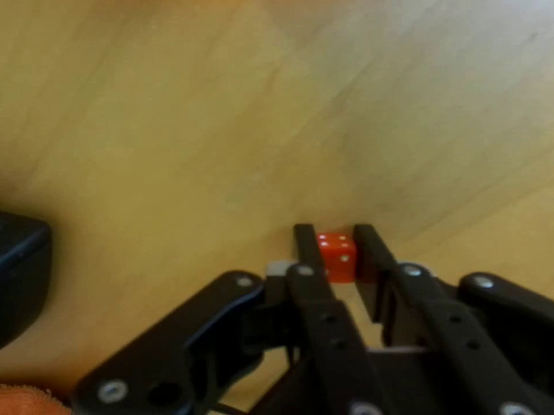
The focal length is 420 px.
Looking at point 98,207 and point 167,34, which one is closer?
point 167,34

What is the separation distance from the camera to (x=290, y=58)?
15.1 cm

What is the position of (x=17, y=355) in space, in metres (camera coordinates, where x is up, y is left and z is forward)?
(-0.070, 0.122, 0.193)

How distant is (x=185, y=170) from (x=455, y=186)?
10.5 cm

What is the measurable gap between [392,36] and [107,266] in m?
0.14

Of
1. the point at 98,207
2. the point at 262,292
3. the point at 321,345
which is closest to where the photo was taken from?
the point at 321,345

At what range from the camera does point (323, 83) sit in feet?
0.51

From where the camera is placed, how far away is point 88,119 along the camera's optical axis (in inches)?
6.23

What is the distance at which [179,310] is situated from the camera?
0.347ft

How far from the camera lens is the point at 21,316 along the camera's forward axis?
16.2 cm

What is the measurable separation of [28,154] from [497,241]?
7.46 inches

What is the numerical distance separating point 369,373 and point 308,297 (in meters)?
0.04

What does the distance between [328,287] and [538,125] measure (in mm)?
104

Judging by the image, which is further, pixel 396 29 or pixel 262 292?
pixel 396 29

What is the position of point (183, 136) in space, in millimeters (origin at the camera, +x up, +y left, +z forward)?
(27, 36, 160)

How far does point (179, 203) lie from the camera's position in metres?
0.17

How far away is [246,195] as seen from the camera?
168 millimetres

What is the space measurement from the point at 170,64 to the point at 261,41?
3.4 centimetres

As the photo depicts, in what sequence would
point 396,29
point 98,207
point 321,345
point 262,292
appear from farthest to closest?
point 98,207 > point 396,29 > point 262,292 > point 321,345

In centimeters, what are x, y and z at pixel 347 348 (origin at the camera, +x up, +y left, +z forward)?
(-2.9, -1.4, 8.7)

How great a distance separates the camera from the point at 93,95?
15.5 centimetres

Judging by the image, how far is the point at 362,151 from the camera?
162mm
